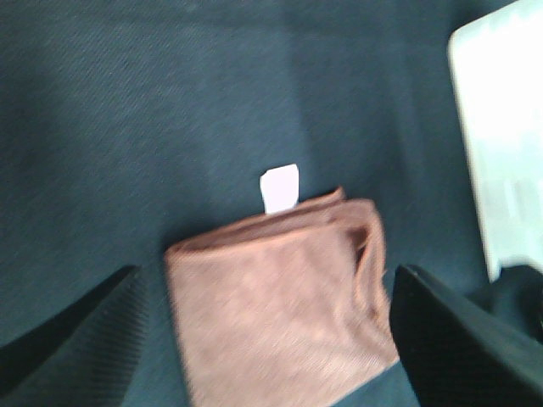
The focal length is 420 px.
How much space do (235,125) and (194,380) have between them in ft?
0.524

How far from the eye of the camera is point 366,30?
37.8 cm

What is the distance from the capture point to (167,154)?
248 mm

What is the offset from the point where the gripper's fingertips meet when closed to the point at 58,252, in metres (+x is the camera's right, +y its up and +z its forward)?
(-0.104, -0.002, 0.088)

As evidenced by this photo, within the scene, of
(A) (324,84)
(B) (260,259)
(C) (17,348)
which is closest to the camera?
(C) (17,348)

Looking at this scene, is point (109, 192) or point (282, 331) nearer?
point (109, 192)

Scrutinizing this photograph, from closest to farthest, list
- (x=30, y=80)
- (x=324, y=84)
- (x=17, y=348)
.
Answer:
(x=17, y=348), (x=30, y=80), (x=324, y=84)

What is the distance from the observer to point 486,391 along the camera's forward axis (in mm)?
75

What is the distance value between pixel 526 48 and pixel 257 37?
0.274m

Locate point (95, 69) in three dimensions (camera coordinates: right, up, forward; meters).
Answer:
(-0.093, 0.062, 0.226)

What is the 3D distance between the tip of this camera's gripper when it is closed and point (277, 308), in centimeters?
15.7

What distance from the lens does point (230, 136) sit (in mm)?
277

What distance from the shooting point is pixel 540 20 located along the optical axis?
0.383 m

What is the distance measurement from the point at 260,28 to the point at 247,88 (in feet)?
0.156

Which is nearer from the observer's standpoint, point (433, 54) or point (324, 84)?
point (324, 84)

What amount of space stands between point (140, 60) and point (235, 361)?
192 millimetres

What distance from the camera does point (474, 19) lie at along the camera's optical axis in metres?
0.513

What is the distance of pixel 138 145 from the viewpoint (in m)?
0.238

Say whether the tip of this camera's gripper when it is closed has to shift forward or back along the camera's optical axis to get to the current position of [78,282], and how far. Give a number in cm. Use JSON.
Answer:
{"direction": "forward", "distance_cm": 9.2}

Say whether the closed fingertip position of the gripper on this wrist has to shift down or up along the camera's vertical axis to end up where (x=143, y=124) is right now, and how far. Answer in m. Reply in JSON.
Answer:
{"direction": "up", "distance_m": 0.066}

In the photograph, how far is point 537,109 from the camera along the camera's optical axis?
1.313 feet

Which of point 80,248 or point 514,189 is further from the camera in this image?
point 514,189

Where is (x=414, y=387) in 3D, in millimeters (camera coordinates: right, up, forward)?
(37, -51, 107)

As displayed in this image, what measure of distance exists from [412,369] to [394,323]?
1.4 cm

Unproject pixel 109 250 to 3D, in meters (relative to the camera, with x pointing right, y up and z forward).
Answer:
(-0.085, -0.035, 0.223)

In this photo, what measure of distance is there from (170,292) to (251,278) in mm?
49

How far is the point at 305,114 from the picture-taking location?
1.062 ft
